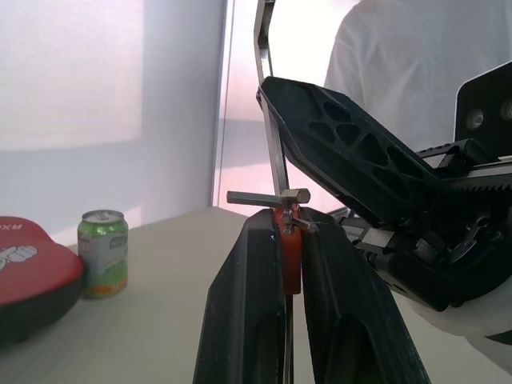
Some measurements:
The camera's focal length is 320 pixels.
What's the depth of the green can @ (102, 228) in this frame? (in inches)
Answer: 16.8 inches
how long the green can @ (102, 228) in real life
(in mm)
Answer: 125 millimetres
